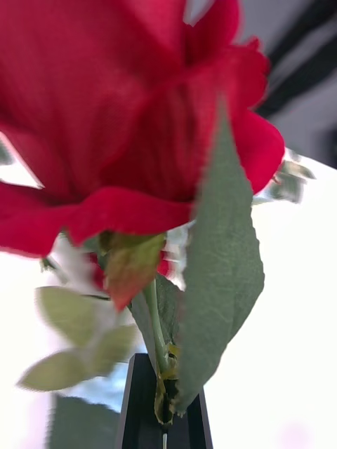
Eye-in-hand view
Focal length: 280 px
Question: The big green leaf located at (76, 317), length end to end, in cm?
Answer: 6.2

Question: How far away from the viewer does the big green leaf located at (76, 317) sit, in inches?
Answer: 9.8

